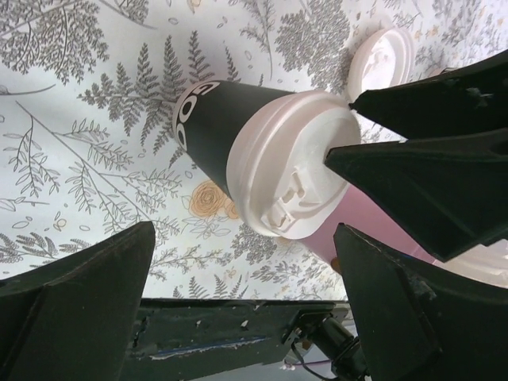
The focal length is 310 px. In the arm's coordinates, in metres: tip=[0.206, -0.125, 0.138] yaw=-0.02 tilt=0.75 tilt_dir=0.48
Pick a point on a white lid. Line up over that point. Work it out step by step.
White lid: at (284, 192)
Going straight down, the gripper lands at: (141, 151)
Offset right in the image ~ 0.026 m
Offset up in the image ~ 0.012 m (measured parallel to the ground, though from here the point appears below the landing spot)
Image right, in the arm's axes = (cos(yaw), sin(yaw)) = (cos(-0.02), sin(-0.02)) = (1.000, -0.020)
Image up, in the arm's axes = (-sin(yaw), cos(yaw)) = (0.020, 1.000)
Move = offset right * image right + offset up * image up = 0.026 * (1.000, -0.020) + 0.012 * (0.020, 1.000) = (0.026, 0.011) m
New position = tip + move = (0.206, -0.125) + (0.026, 0.011) = (0.232, -0.114) m
Distance to move = sqrt(0.026**2 + 0.011**2) = 0.028 m
Lined up already (within 0.02 m)? 0.028 >= 0.02, so no
